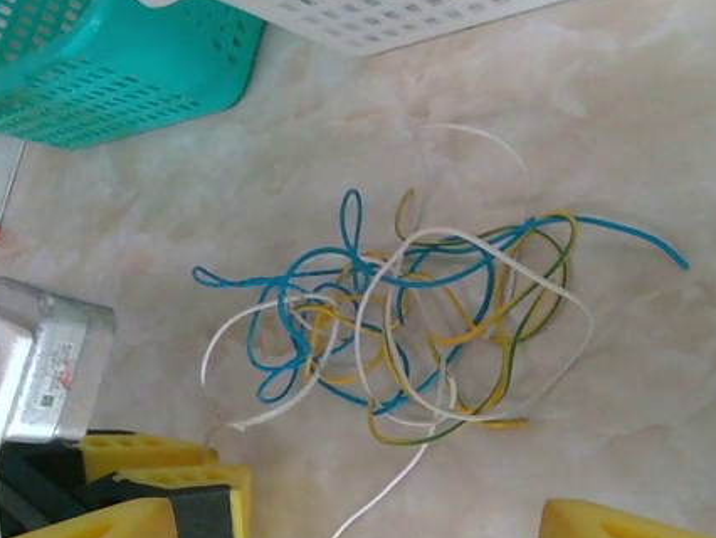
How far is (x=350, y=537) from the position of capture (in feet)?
0.771

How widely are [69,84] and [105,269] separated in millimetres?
121

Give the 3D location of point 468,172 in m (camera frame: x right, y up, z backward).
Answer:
(0.043, 0.038, -0.262)

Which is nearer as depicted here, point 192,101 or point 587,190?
point 587,190

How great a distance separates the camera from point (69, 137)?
438 mm

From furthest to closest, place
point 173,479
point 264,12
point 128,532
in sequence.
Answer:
1. point 264,12
2. point 173,479
3. point 128,532

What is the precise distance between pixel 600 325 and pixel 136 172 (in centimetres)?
31.8

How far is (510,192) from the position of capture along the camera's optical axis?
247 millimetres

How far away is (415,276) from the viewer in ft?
0.848

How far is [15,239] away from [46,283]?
8.2cm

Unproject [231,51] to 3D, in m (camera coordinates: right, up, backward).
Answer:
(-0.069, 0.118, -0.359)

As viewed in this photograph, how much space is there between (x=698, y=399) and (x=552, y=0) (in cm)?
15.7

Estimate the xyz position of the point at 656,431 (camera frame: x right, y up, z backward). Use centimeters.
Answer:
(8.5, -4.6, -18.7)

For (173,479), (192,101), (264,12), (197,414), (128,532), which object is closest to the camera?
(128,532)

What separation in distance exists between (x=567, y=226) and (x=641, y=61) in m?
0.065

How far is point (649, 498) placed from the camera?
0.182 m

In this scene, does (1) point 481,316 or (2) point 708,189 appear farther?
(1) point 481,316

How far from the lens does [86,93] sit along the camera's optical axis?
1.131 ft

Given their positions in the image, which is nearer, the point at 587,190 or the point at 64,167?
the point at 587,190

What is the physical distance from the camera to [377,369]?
254mm

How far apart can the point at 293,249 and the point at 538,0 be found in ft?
0.481

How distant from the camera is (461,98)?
0.913 feet

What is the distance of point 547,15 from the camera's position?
266mm
